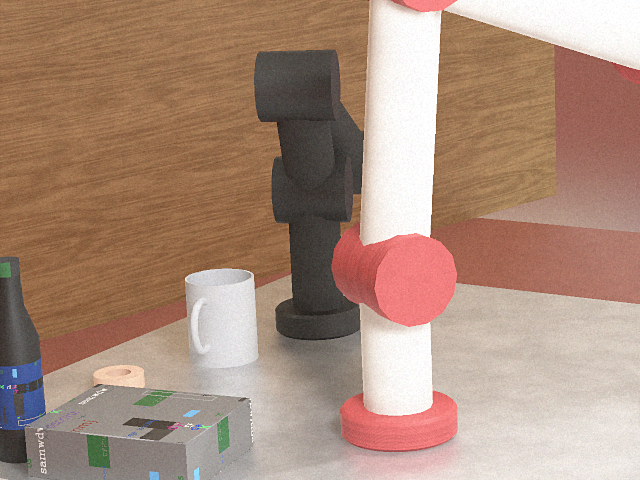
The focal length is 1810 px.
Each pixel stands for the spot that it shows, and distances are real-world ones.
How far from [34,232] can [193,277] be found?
130.14 inches

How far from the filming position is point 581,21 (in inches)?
79.59

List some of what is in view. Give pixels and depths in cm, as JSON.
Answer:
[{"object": "box", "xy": [139, 435], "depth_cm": 195.2}]

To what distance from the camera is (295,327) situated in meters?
2.486

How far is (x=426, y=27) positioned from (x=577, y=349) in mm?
605

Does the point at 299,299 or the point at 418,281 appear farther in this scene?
the point at 299,299

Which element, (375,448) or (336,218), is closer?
(375,448)

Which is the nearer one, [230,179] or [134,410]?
[134,410]

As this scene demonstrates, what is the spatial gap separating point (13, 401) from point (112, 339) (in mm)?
3671

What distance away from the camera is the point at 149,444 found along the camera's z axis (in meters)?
1.938

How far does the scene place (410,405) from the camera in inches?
80.74

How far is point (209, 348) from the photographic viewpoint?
93.42 inches

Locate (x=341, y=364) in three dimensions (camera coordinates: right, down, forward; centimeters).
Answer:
(2.8, 16.3, 237.0)

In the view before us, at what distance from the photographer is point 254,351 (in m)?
2.403

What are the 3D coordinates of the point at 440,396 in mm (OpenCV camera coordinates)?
(140, 182, 2111)

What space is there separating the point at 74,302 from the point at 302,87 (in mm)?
3569

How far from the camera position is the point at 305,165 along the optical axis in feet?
7.944

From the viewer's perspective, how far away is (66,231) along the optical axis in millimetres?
5735
